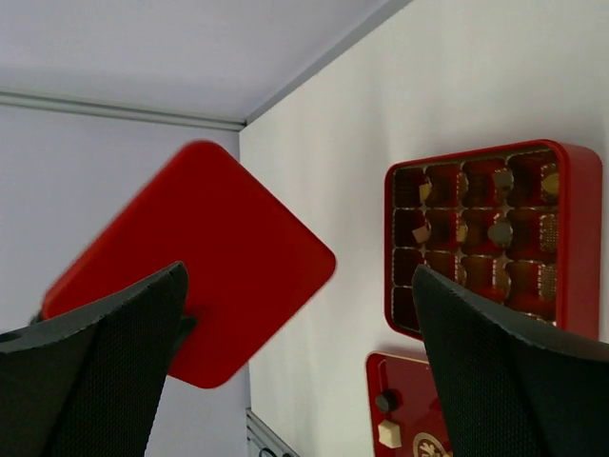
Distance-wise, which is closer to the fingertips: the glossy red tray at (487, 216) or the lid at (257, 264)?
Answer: lid
